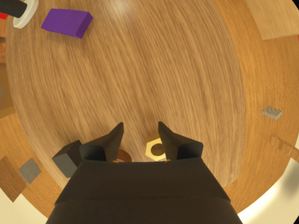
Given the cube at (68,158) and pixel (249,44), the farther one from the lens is pixel (249,44).
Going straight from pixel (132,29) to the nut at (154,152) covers 20.0 cm.
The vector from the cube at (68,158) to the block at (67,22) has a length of 21.6 cm.
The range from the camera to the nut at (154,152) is 18.6 cm.
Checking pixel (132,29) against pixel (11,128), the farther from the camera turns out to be pixel (11,128).
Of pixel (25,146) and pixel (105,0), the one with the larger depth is pixel (25,146).
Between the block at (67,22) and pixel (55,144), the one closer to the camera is the block at (67,22).
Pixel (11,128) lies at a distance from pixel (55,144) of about 197.9 cm.
